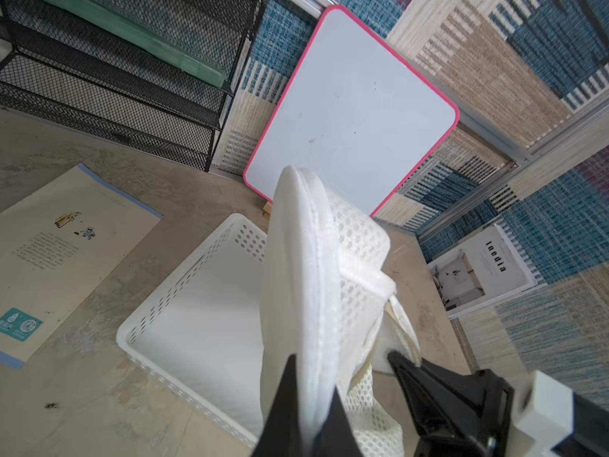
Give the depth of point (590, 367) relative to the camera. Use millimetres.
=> It's 547 mm away.
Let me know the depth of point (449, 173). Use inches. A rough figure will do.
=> Estimated at 29 in.
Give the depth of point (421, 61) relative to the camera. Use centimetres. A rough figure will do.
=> It's roughly 48 cm from the lens.
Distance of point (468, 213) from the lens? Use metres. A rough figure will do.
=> Around 0.84 m.
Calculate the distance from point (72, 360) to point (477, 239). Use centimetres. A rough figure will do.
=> Just about 95 cm.
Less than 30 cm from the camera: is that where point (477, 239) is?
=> no
